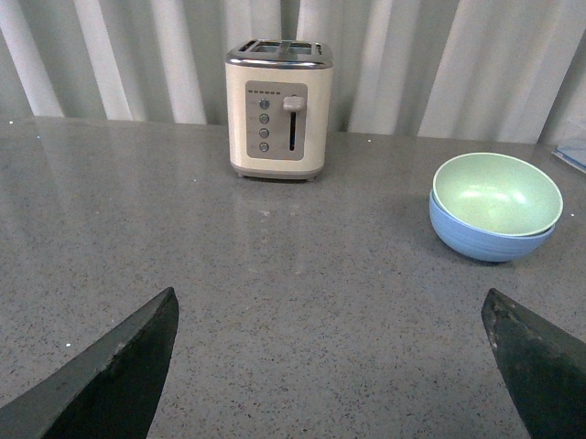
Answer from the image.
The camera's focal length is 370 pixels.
Check whether the green bowl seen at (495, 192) sits less than 81 centimetres away from the jaw tips.
Answer: yes
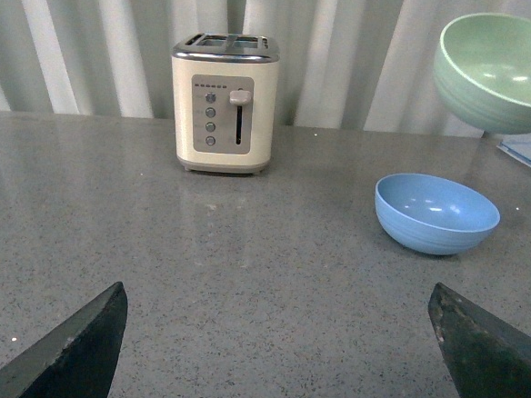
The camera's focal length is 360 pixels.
Check whether the green bowl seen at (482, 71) sits less than 70 centimetres away from the jaw tips.
Answer: yes
